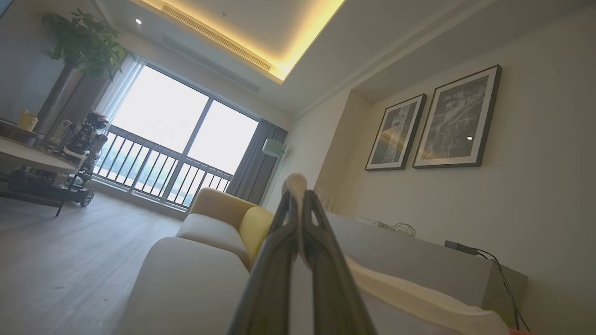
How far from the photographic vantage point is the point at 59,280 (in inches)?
44.30

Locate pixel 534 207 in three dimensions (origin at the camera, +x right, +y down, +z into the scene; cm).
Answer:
(96.2, 12.3, 88.0)

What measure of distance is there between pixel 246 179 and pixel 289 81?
1747 mm

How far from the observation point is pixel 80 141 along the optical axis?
221.8 centimetres

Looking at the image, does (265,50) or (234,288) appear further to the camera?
(265,50)

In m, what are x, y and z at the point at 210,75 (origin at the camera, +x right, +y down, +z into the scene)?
(-1.443, -1.674, 3.702)

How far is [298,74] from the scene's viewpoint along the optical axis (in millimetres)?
2809

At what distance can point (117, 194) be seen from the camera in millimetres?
3283

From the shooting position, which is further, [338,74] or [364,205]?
[338,74]

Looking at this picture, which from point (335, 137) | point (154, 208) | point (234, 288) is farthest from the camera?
point (154, 208)

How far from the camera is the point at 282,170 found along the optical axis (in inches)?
134.36

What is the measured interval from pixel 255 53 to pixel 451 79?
8.309ft

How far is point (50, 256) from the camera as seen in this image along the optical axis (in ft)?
4.21

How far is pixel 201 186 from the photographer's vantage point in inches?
150.48

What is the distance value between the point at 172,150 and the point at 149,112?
2.350 feet

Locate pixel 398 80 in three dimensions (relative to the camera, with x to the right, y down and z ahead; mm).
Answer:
(863, -837, 1937)

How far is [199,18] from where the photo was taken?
2.88m

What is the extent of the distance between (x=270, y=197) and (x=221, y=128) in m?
1.60

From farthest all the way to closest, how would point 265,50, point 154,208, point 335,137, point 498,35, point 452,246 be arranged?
1. point 154,208
2. point 265,50
3. point 335,137
4. point 498,35
5. point 452,246

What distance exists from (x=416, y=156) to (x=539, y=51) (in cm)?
79.5

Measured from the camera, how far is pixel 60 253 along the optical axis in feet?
4.45

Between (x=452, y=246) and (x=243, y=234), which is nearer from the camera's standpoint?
(x=452, y=246)

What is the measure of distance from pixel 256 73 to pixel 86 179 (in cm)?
241.3
